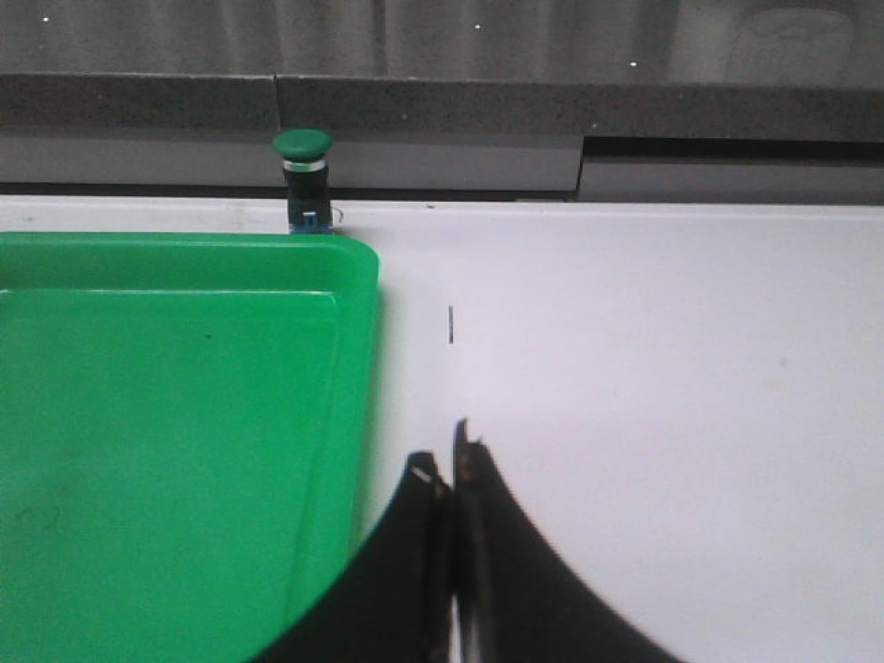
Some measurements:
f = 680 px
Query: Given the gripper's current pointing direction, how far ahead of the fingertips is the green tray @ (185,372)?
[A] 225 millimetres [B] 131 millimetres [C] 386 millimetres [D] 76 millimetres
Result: A
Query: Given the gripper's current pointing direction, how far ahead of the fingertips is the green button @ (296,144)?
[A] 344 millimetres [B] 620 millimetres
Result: A
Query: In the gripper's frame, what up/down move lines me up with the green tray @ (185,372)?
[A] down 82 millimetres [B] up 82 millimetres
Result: A
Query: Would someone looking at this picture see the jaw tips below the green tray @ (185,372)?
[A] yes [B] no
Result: A
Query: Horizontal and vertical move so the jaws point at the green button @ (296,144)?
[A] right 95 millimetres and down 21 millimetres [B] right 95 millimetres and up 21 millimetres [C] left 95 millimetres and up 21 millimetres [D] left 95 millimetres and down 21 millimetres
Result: C
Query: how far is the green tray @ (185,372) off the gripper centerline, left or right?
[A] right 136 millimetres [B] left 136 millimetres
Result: B
